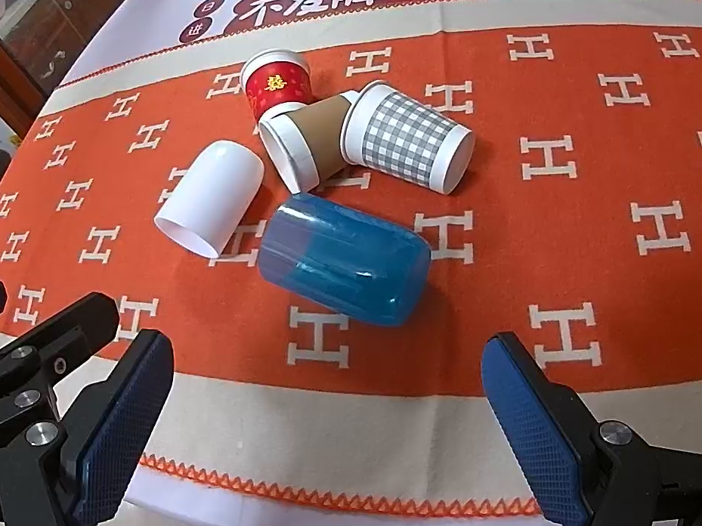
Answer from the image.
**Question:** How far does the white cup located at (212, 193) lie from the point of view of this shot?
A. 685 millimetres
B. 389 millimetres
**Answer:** B

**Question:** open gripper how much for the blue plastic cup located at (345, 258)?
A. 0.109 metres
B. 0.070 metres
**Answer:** B

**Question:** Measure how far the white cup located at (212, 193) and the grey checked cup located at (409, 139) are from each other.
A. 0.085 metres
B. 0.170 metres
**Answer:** B

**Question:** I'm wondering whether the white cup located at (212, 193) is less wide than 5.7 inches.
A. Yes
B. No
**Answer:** A

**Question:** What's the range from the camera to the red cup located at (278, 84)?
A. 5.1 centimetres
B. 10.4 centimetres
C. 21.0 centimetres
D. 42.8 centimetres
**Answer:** D

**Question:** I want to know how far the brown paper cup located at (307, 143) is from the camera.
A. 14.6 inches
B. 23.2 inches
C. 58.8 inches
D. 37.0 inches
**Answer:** A

